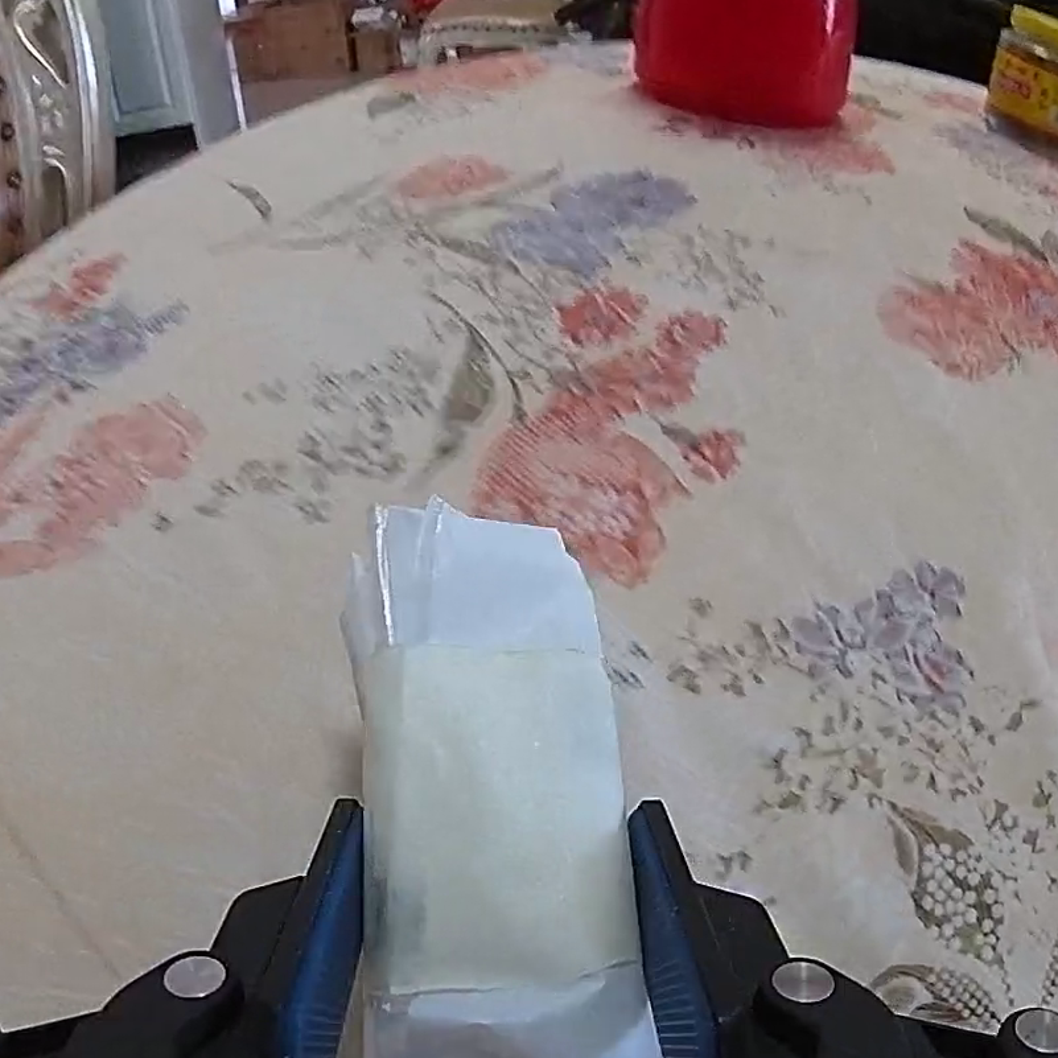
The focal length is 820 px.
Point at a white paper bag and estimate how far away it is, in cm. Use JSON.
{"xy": [502, 986], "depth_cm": 10.1}
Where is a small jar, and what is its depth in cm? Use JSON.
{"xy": [1045, 73], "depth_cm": 38.9}
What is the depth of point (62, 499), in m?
0.21
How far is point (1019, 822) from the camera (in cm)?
14.3
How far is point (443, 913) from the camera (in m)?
0.11
